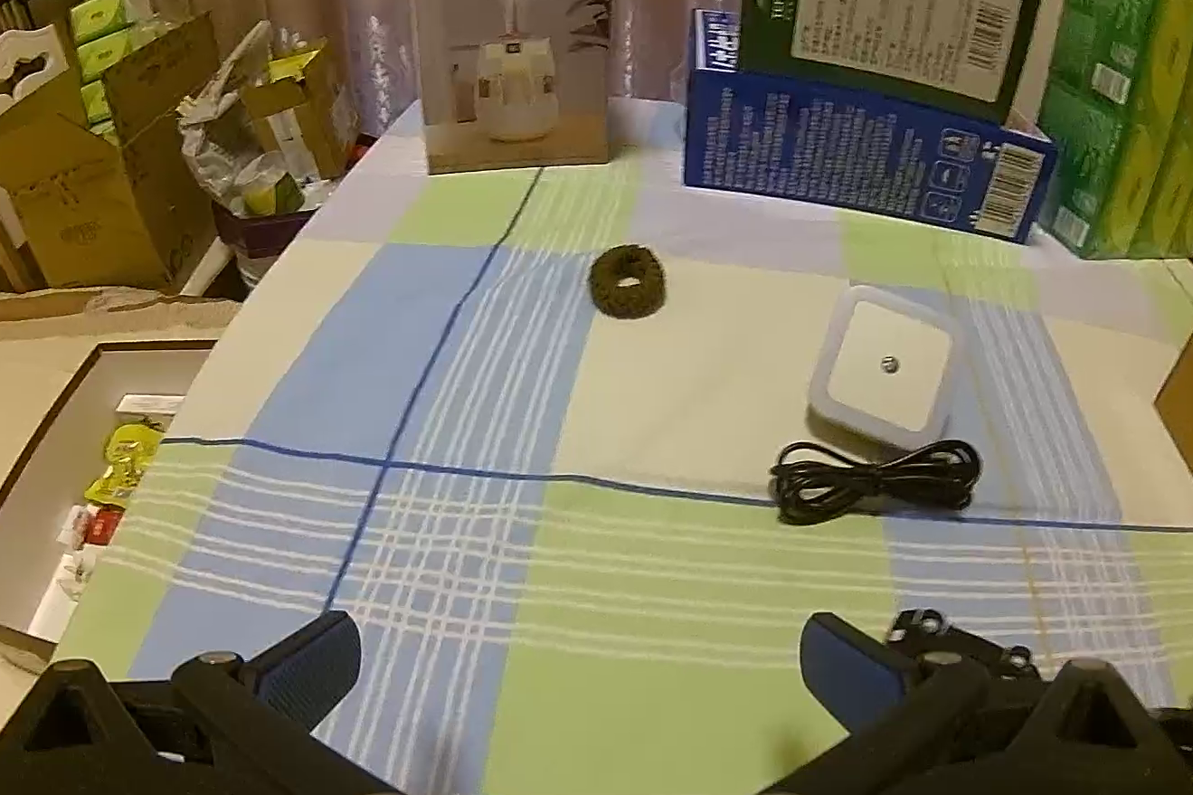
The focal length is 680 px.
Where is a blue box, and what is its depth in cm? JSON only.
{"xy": [863, 154], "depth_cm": 39.1}
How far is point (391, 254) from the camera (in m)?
0.375
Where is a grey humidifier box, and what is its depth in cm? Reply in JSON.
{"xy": [515, 45], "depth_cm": 37.6}
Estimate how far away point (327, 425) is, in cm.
28.7
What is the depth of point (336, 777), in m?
0.064
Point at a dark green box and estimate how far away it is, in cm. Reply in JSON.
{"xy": [881, 9], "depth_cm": 31.5}
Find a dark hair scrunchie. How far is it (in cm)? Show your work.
Pixel: (625, 282)
Opposite edges: (588, 285), (666, 279)
Apparent size = sqrt((666 - 588)**2 + (285 - 279)**2) = 78 px
Actual size ~ 4.0 cm
Depth = focal length * actual size / apparent size = 680 * 4.0 / 78 = 34.9 cm
